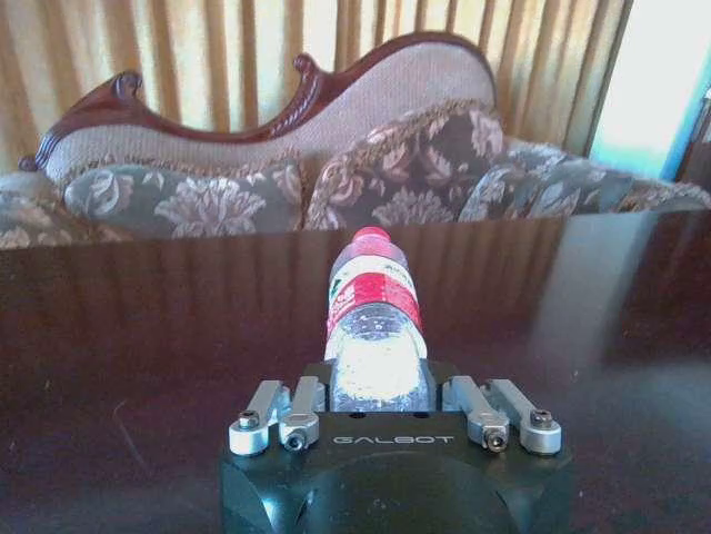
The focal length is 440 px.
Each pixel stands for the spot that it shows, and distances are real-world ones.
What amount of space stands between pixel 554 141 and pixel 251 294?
2.702m

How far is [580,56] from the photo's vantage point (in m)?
2.424

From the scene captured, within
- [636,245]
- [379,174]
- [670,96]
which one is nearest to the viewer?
[636,245]

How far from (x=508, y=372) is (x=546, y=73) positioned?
2.629m

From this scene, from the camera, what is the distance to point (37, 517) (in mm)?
189

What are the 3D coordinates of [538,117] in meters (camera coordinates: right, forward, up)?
(1.056, 2.547, 0.907)

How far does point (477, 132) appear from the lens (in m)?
1.502

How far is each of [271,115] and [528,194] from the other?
129.1 centimetres

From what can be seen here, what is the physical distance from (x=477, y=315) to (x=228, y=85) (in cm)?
190.4

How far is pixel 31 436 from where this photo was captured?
225mm

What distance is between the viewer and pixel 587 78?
2.472 m

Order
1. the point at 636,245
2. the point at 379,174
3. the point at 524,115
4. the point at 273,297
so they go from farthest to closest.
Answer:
the point at 524,115 → the point at 379,174 → the point at 636,245 → the point at 273,297

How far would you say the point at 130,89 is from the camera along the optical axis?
1377 mm

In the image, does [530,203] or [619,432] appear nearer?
[619,432]

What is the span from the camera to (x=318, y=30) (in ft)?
6.275

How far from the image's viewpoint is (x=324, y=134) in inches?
62.08

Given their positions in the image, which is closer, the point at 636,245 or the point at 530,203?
the point at 636,245

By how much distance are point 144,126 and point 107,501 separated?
1461mm

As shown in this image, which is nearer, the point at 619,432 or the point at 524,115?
the point at 619,432

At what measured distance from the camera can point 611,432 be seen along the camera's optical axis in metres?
0.256

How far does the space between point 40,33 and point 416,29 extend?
5.170 ft

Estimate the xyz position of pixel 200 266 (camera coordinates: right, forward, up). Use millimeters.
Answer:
(-144, 401, 6)

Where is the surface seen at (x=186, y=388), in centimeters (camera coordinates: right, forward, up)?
(-10.4, 26.3, -7.0)
